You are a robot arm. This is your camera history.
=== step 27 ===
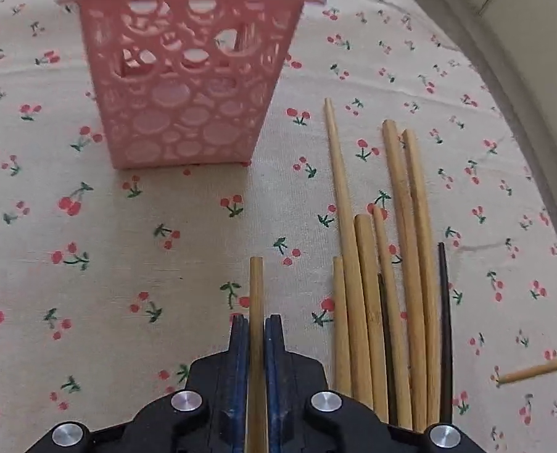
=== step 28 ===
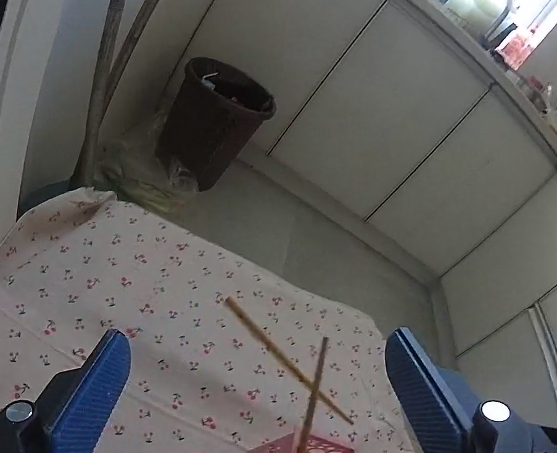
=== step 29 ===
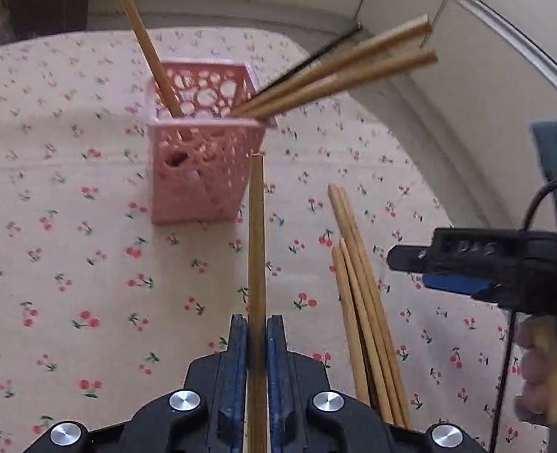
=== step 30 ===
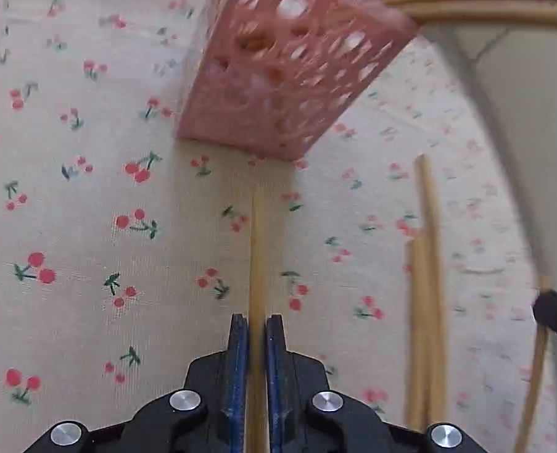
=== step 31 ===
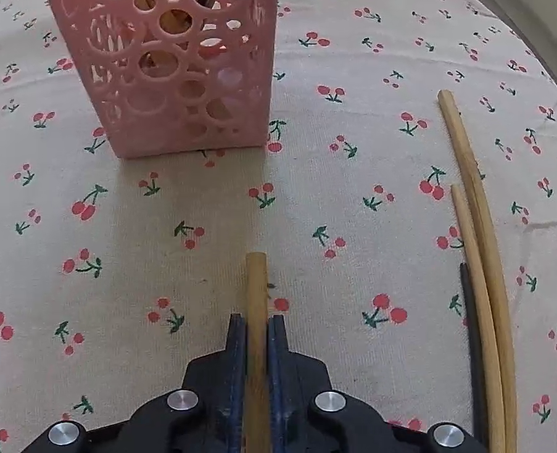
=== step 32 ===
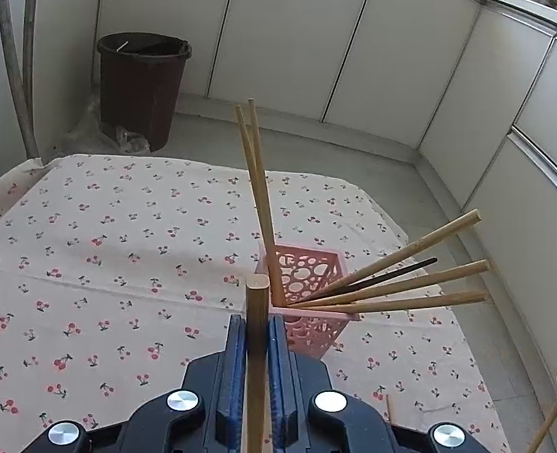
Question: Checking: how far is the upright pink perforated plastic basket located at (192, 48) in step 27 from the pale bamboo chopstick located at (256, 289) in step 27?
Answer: Approximately 9.2 cm.

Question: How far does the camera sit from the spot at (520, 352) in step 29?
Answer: Roughly 29.8 cm from the viewpoint.

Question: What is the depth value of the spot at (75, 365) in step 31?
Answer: Maybe 11.7 cm.

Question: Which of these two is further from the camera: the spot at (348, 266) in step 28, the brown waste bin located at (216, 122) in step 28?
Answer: I'd go with the spot at (348, 266) in step 28.

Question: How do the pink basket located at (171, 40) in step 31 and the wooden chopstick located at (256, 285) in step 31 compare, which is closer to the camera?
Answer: Going with the pink basket.

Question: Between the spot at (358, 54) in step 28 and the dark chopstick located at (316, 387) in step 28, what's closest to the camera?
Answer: Going with the dark chopstick located at (316, 387) in step 28.

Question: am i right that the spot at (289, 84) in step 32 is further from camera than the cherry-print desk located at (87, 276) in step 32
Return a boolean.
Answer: True

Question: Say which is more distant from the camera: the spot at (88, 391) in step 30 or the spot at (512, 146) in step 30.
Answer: The spot at (512, 146) in step 30 is the farther one.

